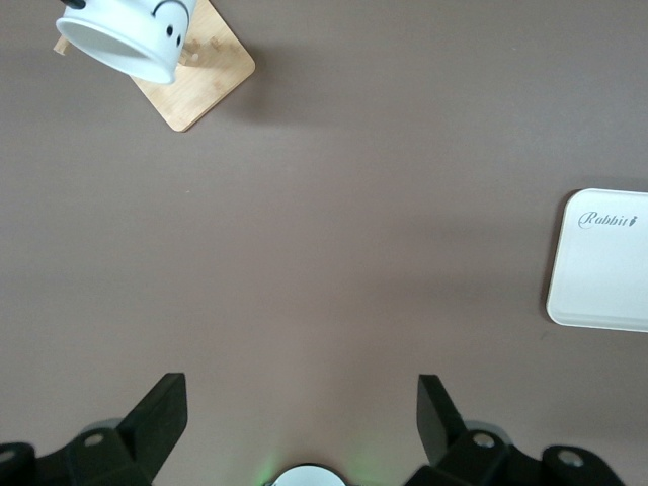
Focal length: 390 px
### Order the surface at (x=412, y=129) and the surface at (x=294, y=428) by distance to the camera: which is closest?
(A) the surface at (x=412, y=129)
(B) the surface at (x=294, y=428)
A

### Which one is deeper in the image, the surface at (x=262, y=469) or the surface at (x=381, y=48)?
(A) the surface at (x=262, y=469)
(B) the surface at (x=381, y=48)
A

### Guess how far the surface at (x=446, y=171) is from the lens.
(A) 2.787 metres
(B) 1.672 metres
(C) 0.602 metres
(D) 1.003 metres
C

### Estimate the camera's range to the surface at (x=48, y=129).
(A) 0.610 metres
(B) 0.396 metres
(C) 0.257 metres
A

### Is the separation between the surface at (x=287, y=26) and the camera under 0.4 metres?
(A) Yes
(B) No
B

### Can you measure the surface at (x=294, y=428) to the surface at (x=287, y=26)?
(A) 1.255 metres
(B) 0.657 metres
B

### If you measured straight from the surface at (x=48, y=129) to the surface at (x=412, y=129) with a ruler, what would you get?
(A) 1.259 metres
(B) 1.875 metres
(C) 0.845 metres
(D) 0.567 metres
D

